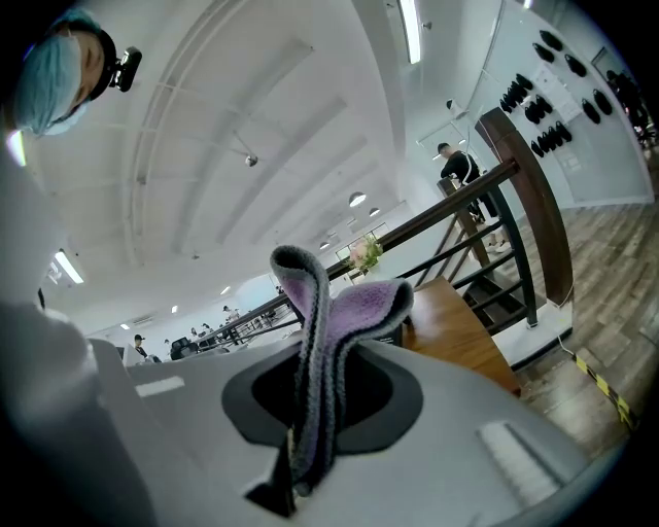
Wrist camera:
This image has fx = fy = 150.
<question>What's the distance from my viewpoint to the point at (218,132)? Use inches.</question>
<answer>Close to 74.7 in.</answer>
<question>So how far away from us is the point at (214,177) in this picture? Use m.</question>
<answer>2.714 m or so.</answer>
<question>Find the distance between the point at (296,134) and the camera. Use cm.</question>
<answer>That's 285.3 cm.</answer>
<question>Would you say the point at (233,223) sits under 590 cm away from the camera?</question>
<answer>Yes.</answer>
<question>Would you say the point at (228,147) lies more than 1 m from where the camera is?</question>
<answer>Yes.</answer>
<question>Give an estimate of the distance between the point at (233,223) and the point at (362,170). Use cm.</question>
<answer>I'd say 475.5 cm.</answer>
